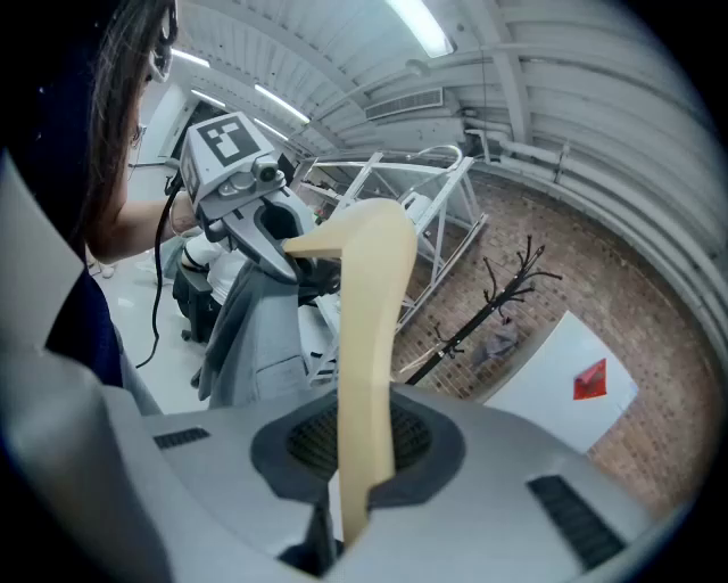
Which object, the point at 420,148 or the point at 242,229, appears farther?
the point at 420,148

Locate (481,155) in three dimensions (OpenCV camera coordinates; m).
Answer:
(1.132, -1.342, 1.233)

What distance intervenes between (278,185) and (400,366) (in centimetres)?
163.6

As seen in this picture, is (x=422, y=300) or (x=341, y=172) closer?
(x=422, y=300)

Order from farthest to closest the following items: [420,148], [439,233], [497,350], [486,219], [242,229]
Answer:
[420,148] > [486,219] > [439,233] > [497,350] > [242,229]

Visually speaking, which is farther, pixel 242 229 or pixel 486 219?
pixel 486 219

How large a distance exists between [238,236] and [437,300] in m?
1.503

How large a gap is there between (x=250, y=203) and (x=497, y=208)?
1786mm

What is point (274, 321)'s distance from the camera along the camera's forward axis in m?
0.149

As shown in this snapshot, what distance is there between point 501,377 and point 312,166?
379.1 cm

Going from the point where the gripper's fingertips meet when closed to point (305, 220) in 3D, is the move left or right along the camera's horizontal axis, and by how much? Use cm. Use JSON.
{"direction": "left", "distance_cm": 6.4}

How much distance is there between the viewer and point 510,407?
496 mm

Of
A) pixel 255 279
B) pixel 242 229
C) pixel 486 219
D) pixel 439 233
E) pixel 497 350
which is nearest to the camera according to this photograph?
pixel 242 229

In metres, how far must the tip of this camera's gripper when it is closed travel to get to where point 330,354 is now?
1.193

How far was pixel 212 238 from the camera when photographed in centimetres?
15.0

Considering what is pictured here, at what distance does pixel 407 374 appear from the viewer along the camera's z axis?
57.16 inches

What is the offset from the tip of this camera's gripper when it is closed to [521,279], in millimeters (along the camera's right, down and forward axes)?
(761, -114, 562)

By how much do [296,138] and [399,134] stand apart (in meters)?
2.991

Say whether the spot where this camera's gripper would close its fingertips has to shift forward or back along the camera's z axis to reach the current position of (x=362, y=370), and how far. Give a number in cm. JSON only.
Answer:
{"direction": "back", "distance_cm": 2.8}

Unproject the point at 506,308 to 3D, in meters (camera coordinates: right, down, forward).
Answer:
(1.038, 0.118, 1.064)

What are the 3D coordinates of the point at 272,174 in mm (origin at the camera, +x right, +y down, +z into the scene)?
(-102, -127, 151)

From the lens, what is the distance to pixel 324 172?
105.03 inches

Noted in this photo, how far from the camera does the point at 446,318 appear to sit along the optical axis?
1.355m

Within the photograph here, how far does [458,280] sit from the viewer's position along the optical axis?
4.425ft

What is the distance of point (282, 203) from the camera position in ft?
0.568

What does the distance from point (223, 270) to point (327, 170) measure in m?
2.608

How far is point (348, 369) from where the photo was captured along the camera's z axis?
0.081 metres
